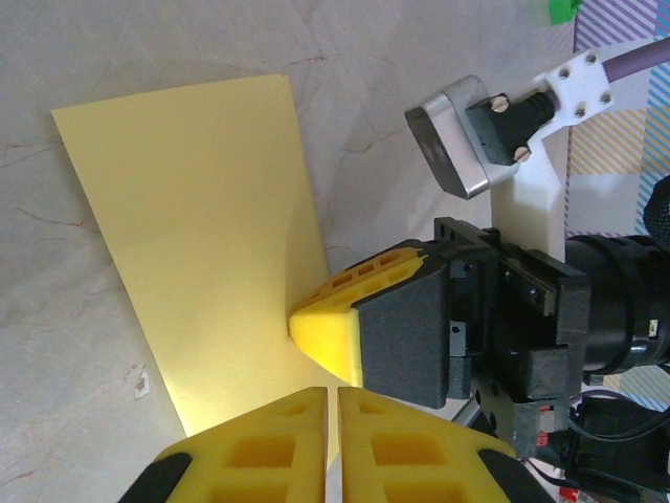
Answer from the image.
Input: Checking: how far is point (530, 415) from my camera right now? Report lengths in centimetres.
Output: 14.1 cm.
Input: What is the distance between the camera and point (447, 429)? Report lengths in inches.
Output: 2.8 in.
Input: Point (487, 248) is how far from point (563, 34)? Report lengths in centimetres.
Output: 47.3 cm.
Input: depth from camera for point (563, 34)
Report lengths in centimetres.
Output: 48.6 cm.
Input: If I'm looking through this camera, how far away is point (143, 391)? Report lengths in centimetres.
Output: 14.8 cm.
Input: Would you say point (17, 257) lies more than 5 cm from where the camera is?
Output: Yes.
